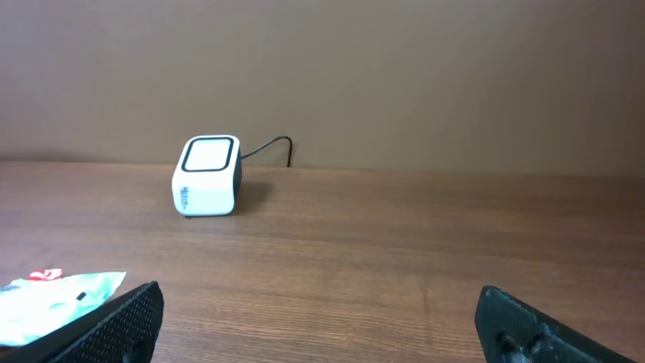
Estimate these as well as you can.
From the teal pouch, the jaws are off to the right as seen in the photo.
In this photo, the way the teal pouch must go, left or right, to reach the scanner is right.
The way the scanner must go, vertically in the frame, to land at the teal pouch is down.
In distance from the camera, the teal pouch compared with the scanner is closer.
